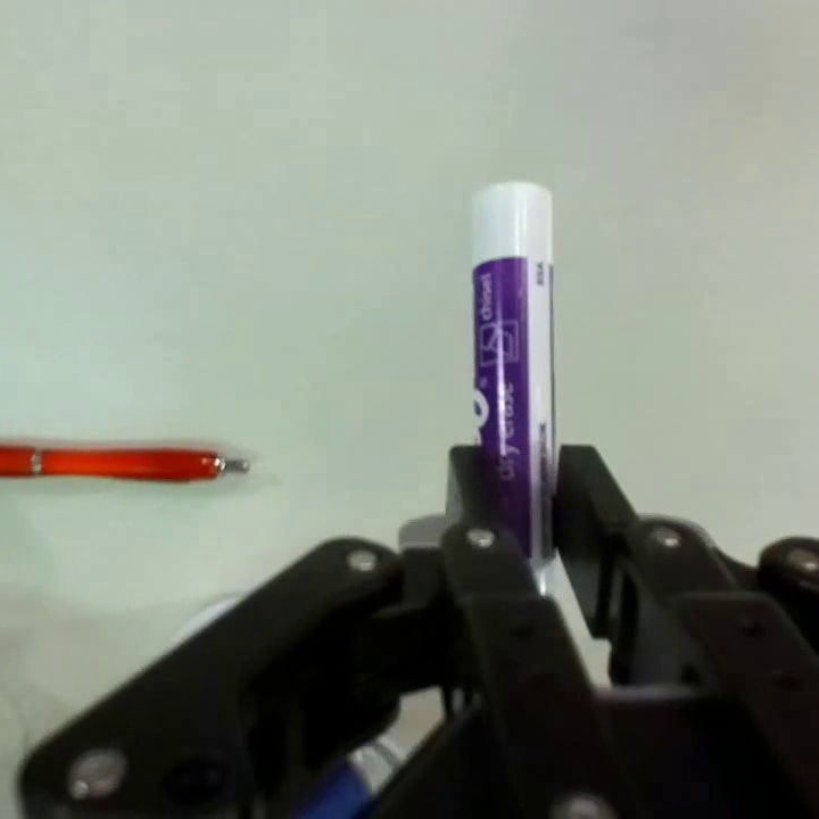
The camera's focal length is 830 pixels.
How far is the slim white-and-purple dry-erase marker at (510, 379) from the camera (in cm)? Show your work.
Physical span ≈ 1.5 cm
Edge pixels: (474, 380), (553, 378)
Span in the image = sqrt((553 - 474)^2 + (380 - 378)^2) = 79 px
Depth = focal length * physical span / span in the image = 830 * 1.5 / 79 = 15.8 cm
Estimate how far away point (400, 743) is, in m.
0.401
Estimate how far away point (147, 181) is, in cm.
31.9
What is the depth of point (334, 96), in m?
0.313
